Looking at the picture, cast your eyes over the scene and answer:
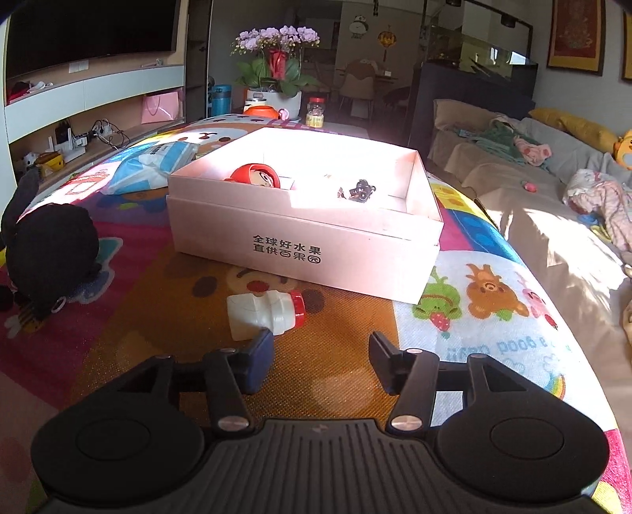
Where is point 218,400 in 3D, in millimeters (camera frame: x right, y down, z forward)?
(-25, 33, 64)

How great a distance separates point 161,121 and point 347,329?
263.8 centimetres

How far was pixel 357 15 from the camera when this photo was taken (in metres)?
4.012

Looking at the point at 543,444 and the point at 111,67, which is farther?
the point at 111,67

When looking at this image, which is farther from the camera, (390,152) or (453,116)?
(453,116)

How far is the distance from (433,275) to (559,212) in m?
0.885

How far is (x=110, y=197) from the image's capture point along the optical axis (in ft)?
1.022

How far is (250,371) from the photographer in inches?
3.62

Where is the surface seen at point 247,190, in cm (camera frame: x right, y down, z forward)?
(-4.8, -5.1, 18.6)

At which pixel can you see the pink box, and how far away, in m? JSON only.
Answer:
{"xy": [303, 252], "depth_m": 0.202}

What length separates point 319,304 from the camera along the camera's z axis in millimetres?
201

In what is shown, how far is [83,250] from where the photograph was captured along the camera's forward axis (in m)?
0.175

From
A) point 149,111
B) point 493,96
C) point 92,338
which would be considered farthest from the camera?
point 149,111

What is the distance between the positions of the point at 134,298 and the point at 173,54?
2713 mm

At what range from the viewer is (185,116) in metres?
2.220

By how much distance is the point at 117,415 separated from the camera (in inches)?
1.93

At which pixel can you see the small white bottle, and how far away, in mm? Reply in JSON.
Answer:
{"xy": [264, 314], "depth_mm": 146}

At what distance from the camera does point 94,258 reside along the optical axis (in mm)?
193
